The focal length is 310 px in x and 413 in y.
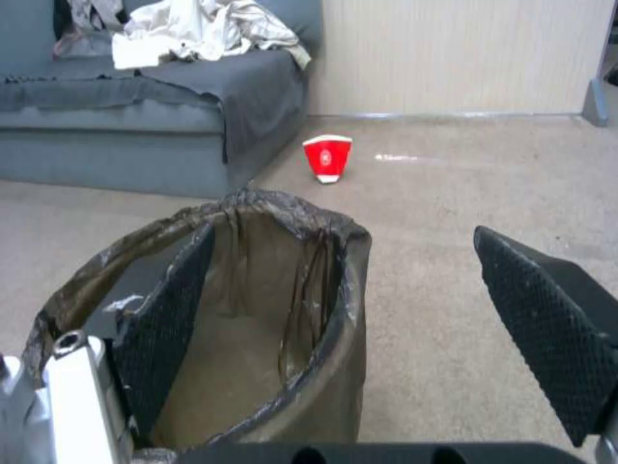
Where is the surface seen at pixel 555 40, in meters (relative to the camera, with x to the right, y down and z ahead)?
(0.934, -0.552, 1.175)

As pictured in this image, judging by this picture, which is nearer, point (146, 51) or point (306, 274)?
point (306, 274)

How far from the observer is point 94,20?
4.752ft

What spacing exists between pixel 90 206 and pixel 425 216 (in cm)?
105.7

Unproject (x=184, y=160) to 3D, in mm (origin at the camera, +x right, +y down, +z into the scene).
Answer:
(-375, -171, 954)

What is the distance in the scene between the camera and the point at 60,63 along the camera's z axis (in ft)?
4.226

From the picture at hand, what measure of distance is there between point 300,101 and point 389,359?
93.9 cm

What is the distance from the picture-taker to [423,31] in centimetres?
127.9

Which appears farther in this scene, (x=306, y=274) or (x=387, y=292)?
(x=387, y=292)

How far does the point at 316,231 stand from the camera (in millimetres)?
310

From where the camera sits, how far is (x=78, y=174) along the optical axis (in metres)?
1.141

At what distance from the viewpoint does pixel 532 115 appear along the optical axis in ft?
4.210

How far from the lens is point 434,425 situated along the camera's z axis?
1.382 feet

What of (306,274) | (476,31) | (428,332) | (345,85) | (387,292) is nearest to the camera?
(306,274)

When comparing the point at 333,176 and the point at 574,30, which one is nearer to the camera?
the point at 333,176

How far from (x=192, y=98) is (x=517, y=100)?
125.4 centimetres

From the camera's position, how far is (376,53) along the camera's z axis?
53.45 inches

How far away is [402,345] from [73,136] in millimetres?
1176

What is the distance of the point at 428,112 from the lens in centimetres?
138.7

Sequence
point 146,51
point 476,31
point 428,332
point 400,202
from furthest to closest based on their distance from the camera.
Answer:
point 476,31, point 146,51, point 400,202, point 428,332

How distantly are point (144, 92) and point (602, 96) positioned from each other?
62.29 inches

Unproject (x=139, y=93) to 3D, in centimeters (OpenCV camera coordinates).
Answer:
(-48.1, -30.4, 89.1)

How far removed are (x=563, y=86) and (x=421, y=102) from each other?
52.4cm
